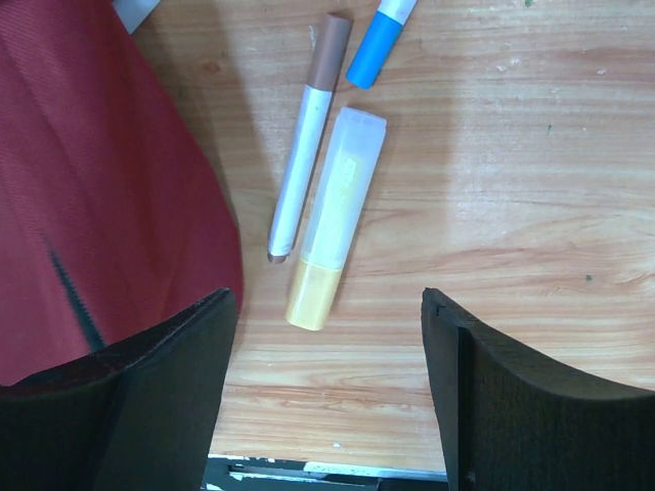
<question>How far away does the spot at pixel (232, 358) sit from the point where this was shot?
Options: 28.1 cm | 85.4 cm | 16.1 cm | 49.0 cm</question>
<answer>28.1 cm</answer>
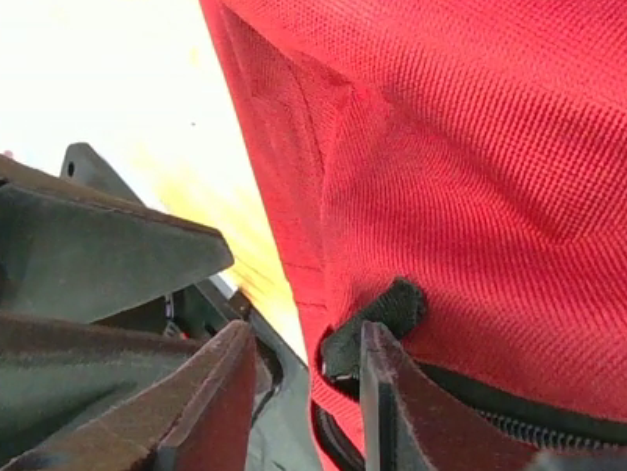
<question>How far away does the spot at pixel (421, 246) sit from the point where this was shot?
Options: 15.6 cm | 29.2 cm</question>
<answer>15.6 cm</answer>
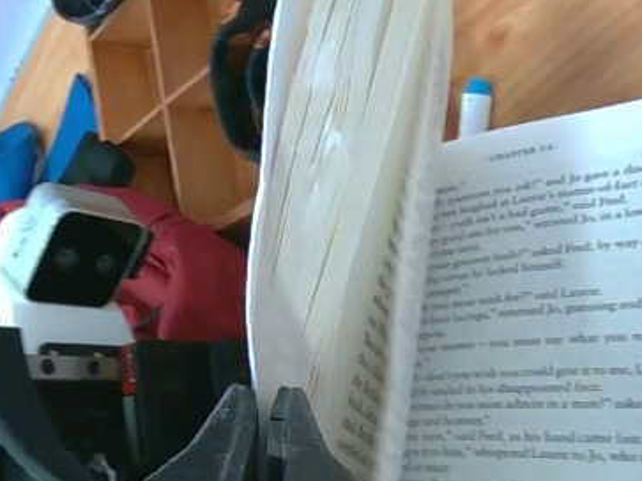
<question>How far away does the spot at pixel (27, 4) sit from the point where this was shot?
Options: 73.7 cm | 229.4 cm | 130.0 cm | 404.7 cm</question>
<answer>73.7 cm</answer>
